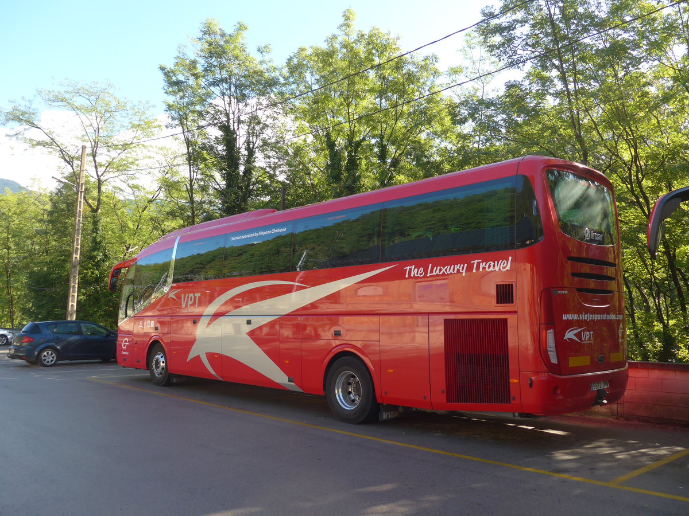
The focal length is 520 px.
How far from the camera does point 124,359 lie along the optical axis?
49.6ft

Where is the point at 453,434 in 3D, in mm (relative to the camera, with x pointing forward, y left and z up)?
(7840, -1628, -2641)

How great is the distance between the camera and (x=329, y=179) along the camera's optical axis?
27375 millimetres

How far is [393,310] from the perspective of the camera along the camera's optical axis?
800 cm

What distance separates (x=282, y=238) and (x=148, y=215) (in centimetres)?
3267

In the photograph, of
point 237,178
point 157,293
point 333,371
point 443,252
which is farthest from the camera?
point 237,178

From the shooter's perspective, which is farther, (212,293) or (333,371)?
(212,293)

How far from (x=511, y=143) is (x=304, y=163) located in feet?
57.2

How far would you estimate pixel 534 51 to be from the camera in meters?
16.2

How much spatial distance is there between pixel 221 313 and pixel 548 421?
6861 mm

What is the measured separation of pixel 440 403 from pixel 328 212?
394cm

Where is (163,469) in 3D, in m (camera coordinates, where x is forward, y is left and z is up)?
(5.96, 2.05, -2.41)

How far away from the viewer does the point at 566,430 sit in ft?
26.7

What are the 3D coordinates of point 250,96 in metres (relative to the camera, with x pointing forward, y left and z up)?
(31.30, 5.64, 9.69)

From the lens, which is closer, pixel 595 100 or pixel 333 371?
pixel 333 371

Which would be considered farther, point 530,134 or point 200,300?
point 530,134

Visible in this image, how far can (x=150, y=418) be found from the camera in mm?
9117

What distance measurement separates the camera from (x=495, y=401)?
6.74m

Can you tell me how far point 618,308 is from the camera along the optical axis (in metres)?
7.58

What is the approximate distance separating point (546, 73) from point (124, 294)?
1446cm

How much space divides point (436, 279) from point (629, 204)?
35.3 ft

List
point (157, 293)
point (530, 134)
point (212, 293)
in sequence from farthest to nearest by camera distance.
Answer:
point (530, 134) > point (157, 293) > point (212, 293)

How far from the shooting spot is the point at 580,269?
6887 millimetres
